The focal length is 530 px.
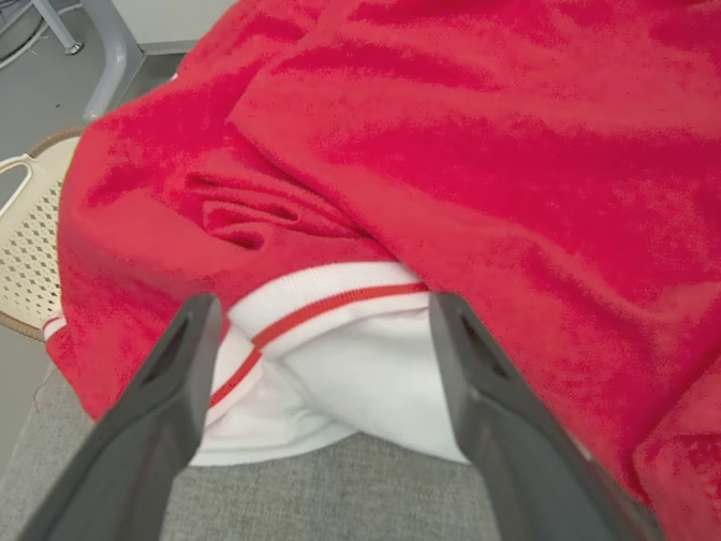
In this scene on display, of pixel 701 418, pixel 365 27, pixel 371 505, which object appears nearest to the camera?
pixel 701 418

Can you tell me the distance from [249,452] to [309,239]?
6.5 centimetres

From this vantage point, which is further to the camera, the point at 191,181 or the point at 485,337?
the point at 191,181

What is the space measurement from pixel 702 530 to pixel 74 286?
19.3 centimetres

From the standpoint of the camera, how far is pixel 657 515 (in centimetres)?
12.2

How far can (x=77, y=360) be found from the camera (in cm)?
17.6

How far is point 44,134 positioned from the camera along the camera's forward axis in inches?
34.25

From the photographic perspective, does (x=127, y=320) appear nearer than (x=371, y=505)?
No

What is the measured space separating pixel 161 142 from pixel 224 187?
0.154 ft

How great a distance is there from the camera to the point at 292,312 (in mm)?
131

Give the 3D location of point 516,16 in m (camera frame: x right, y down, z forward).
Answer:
(0.057, -0.093, 0.195)

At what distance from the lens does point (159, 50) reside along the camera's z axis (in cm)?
80.0

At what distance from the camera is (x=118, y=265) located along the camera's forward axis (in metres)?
0.160

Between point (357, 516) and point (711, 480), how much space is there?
8.4cm

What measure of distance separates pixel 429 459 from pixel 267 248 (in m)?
0.072

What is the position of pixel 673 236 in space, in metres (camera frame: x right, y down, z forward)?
(0.081, -0.009, 0.140)

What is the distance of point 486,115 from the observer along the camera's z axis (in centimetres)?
16.7

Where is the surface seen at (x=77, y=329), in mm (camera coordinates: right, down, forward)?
(-97, 20, 178)

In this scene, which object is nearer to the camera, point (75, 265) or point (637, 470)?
point (637, 470)

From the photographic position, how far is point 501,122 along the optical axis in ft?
0.540

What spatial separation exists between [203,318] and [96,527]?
4.0 centimetres

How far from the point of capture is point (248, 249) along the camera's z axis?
15.4 cm

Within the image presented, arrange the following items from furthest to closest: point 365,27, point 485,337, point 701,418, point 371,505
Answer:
point 365,27 → point 371,505 → point 701,418 → point 485,337
